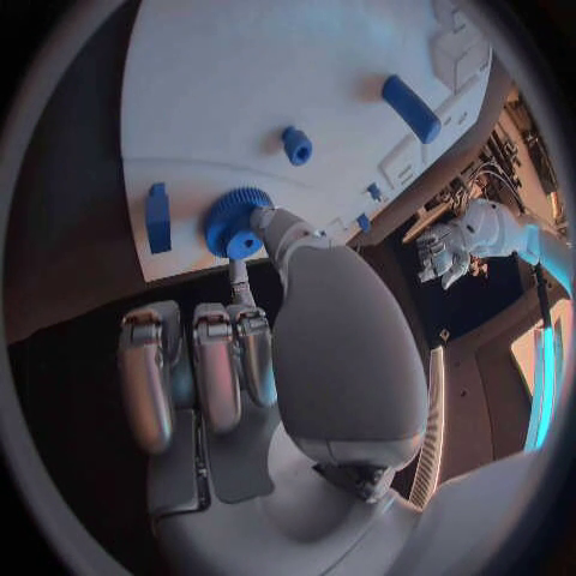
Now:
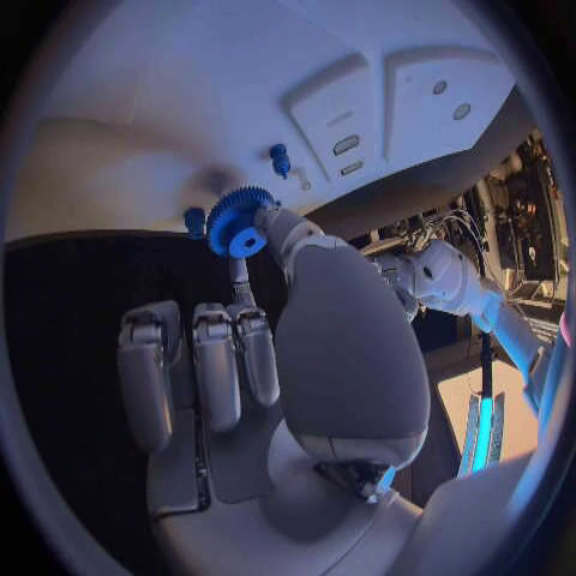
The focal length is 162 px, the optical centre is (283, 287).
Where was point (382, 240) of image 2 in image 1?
[429, 212]
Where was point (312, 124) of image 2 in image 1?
[390, 170]
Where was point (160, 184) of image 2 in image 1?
[311, 220]
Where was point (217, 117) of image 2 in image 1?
[352, 180]
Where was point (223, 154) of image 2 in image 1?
[348, 196]
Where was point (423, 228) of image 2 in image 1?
[464, 185]
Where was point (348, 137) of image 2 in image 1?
[405, 167]
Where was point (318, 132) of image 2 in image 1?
[392, 172]
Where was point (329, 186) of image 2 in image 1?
[392, 192]
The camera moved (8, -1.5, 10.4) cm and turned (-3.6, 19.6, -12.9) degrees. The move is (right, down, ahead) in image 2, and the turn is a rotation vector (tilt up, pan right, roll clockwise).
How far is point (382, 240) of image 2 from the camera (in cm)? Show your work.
In image 1: (429, 212)
Lens distortion: too large to triangulate
Depth ≈ 125.5 cm
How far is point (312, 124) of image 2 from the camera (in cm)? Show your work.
In image 1: (390, 170)
Lens distortion: too large to triangulate
Depth ≈ 8.5 cm
